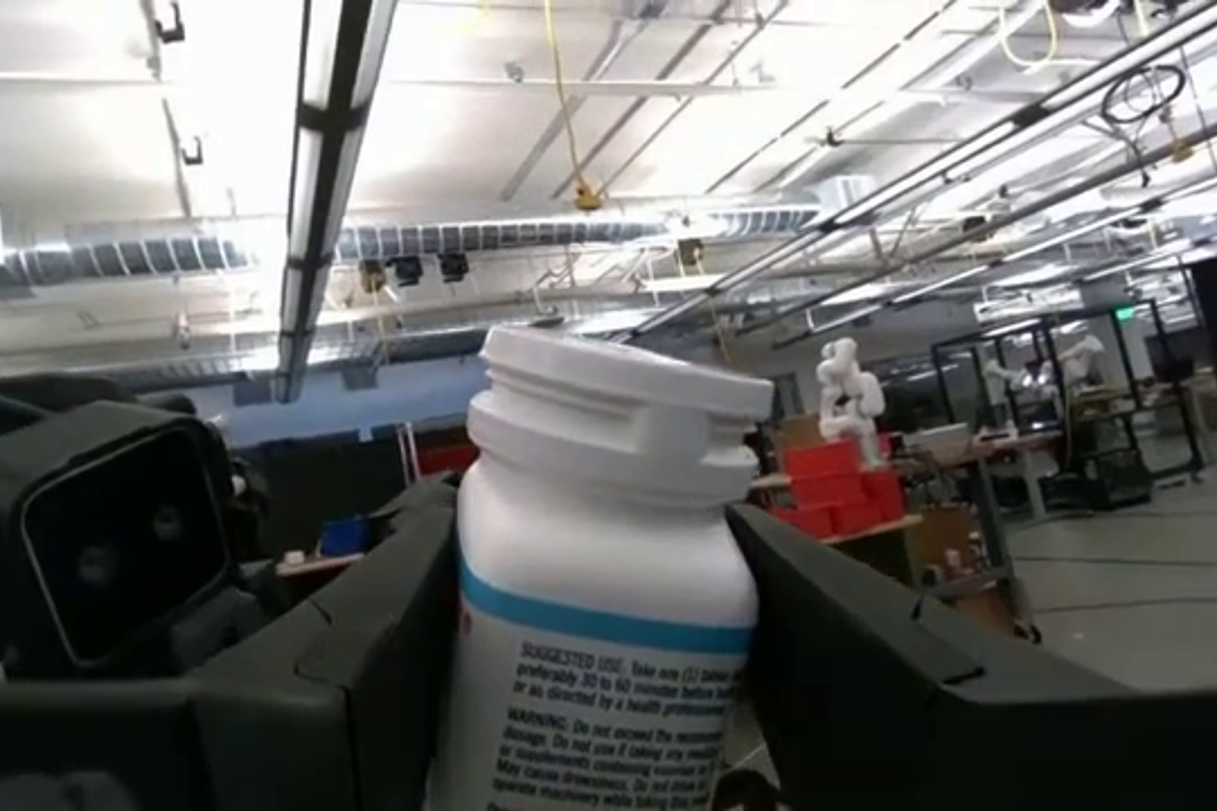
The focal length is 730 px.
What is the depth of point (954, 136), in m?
4.713
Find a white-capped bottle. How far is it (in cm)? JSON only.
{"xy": [607, 584], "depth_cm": 8.3}
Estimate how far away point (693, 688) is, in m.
0.084
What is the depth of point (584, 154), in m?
4.331
